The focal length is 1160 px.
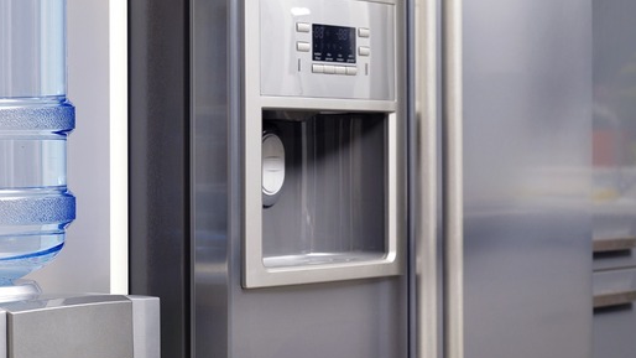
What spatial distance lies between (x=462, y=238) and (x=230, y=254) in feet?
1.28

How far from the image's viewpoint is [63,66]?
1.68 meters

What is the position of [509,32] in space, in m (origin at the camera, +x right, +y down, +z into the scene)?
(0.30, -0.23, 1.83)

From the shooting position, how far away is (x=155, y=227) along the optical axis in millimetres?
1681

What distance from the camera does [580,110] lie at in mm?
1957

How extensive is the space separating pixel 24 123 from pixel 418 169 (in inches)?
22.5

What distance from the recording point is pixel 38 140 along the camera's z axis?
5.42ft

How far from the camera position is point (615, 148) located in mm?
2329

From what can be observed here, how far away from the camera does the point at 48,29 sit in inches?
65.2

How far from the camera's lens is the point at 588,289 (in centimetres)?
198

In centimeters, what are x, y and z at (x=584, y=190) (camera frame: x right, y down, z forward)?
(45, 2, 196)

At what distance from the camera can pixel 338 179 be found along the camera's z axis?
174cm

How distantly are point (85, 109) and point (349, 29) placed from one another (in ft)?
1.32

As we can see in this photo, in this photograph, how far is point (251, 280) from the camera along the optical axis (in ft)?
5.09

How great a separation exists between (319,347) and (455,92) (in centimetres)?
43

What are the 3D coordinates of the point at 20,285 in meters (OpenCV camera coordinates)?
(-0.38, 0.14, 1.51)

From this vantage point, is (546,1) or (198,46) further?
(546,1)

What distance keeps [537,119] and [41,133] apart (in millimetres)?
787

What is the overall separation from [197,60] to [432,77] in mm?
352
